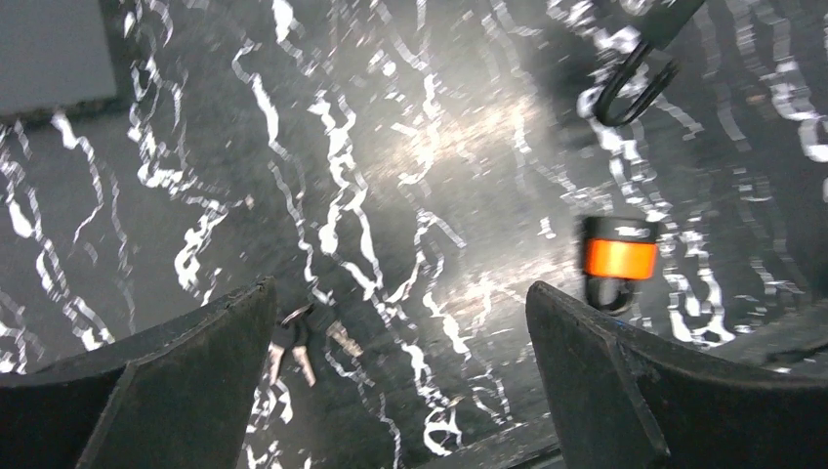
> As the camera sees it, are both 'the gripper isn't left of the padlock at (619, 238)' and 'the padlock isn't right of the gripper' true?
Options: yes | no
no
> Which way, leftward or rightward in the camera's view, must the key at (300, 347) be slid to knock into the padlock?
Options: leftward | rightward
rightward
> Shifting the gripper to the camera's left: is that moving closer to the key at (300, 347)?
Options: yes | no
yes
